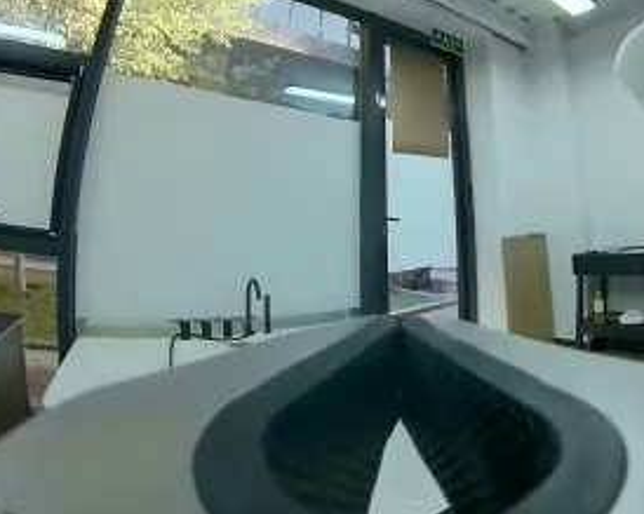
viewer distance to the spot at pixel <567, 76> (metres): 3.1
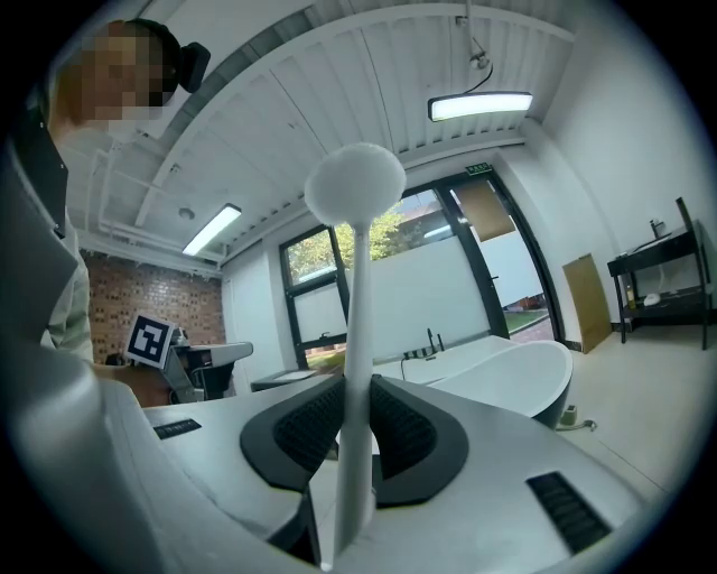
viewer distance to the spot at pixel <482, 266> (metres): 2.2
